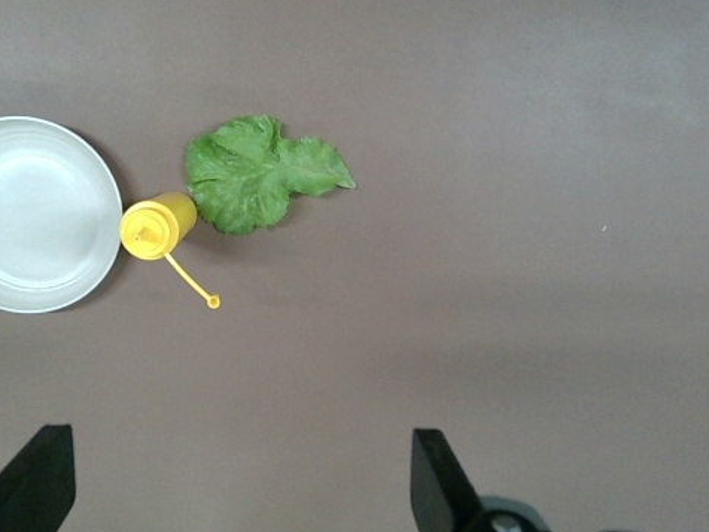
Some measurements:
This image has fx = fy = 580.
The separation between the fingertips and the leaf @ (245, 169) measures 44.1 cm.
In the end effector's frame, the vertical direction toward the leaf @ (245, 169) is up.
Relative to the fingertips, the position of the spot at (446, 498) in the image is lower.
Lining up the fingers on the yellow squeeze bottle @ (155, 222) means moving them 8.9 cm to the left and 3.3 cm up.
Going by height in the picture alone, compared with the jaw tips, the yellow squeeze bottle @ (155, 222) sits higher.
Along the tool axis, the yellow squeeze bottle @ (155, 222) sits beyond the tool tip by 29.4 cm.
